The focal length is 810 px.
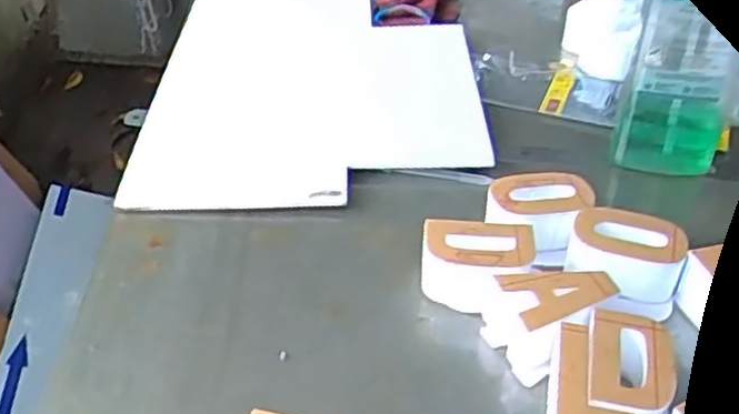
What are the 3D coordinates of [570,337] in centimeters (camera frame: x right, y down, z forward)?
(13.2, 8.6, 53.1)

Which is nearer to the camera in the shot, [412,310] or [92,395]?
[92,395]

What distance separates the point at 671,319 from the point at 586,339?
133 mm

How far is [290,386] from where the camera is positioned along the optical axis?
55.1 cm

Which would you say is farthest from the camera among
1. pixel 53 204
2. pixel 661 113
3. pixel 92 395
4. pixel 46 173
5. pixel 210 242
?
pixel 46 173

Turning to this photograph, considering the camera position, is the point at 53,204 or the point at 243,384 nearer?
the point at 243,384

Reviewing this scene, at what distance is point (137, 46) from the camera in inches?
90.24

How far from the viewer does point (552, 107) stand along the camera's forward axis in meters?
0.875

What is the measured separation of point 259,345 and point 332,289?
0.078 metres

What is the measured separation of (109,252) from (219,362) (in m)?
0.158

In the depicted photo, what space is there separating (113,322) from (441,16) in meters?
0.563

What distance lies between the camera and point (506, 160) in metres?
0.783

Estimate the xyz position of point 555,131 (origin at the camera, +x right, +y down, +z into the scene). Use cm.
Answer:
(18.9, -7.7, 82.1)

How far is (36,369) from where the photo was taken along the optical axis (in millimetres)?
1487

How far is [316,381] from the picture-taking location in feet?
1.821

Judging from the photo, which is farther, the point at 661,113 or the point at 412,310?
the point at 661,113

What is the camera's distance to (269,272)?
64.0 centimetres

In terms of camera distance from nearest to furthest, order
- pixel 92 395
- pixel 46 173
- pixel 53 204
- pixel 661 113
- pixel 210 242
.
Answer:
1. pixel 92 395
2. pixel 210 242
3. pixel 661 113
4. pixel 53 204
5. pixel 46 173

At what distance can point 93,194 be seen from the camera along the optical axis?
1.920 meters

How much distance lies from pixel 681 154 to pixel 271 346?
44.0 centimetres

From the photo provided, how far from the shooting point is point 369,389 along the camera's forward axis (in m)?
0.547

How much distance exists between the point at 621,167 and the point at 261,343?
402mm

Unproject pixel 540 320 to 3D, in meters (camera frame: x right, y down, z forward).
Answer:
(0.117, 0.077, 0.550)
